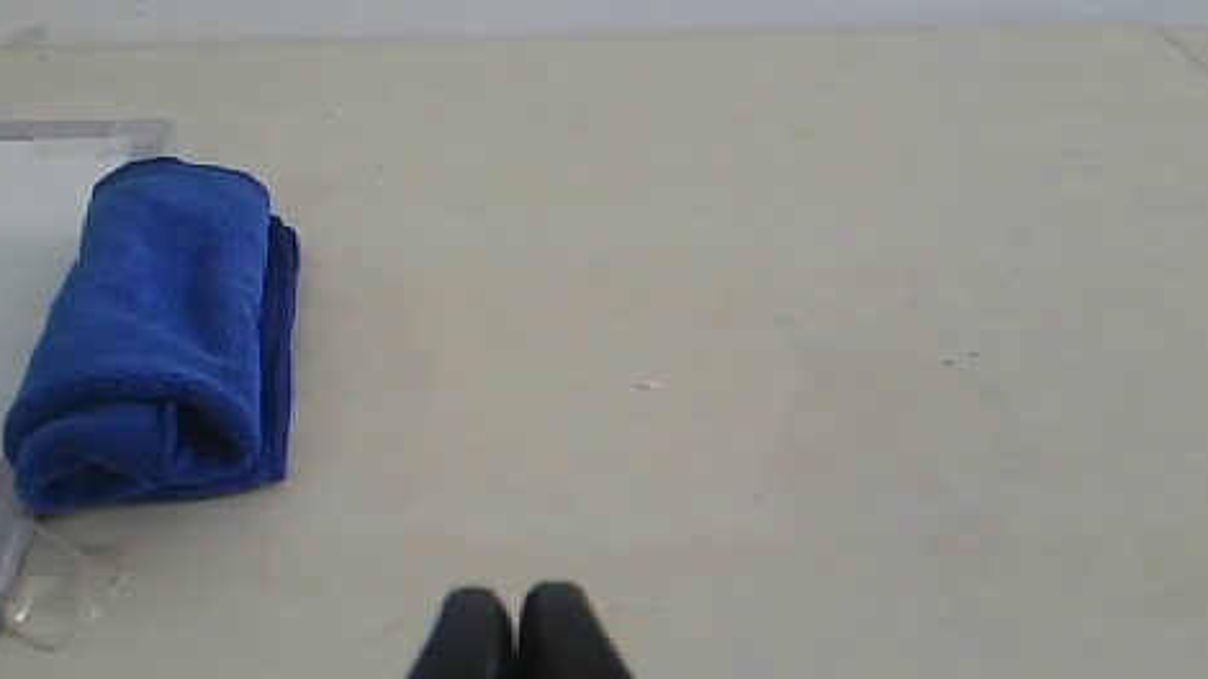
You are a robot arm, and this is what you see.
Operator: I'd like to know the width of the blue cloth. In inches, please. No need to be exact. Answer in a sentence.
Robot: The real-world width of the blue cloth is close to 3 in.
